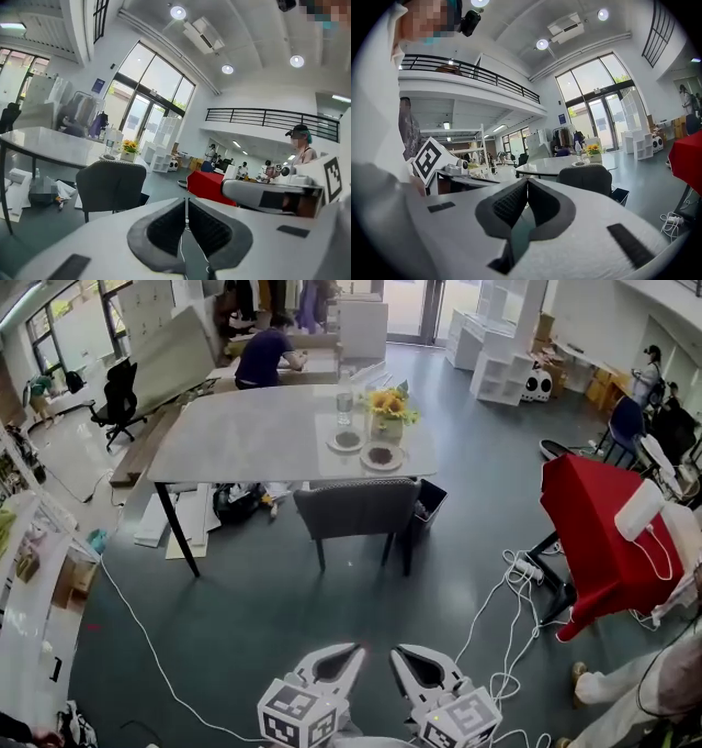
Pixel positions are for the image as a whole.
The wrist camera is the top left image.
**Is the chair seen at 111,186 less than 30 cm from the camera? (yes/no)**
No.

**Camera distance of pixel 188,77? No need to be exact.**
473 cm.

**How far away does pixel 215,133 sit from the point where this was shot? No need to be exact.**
613 cm.

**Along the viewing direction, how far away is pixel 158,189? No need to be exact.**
204 cm.

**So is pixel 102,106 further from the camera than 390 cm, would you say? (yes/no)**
No.

